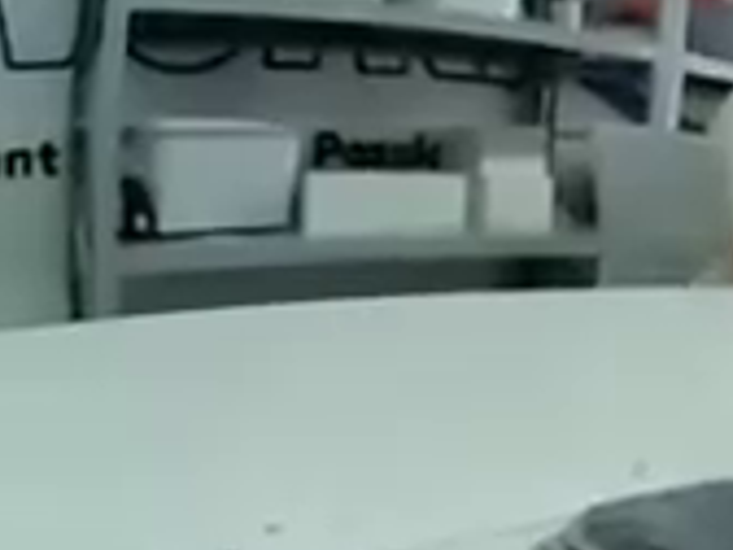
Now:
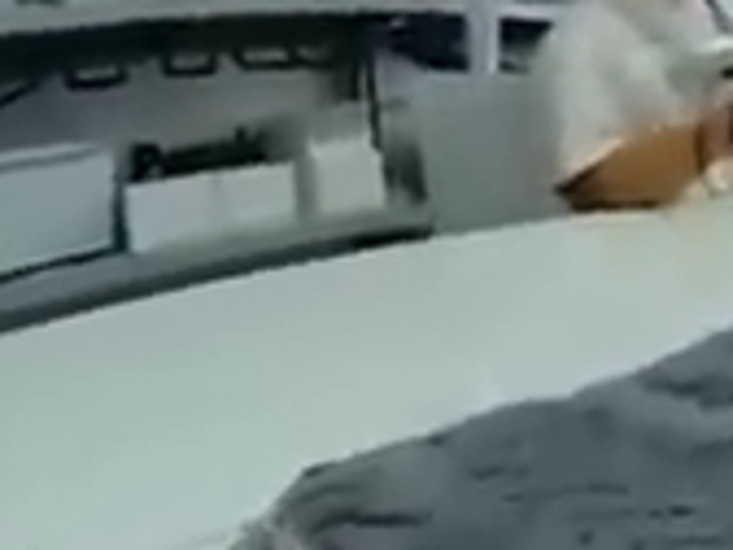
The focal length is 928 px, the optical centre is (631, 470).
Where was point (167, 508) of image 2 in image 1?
[452, 502]
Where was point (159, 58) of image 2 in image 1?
[353, 53]
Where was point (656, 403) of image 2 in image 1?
out of view
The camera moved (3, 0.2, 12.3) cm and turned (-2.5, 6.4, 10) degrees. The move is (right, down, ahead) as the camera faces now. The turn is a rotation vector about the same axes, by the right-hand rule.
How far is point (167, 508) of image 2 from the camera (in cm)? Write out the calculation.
Match in image 1: (452, 502)
Lens distortion: too large to triangulate
Estimated depth ~ 28.3 cm
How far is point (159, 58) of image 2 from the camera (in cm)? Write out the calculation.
Match in image 1: (353, 53)
Lens distortion: too large to triangulate
Estimated depth ~ 217.9 cm
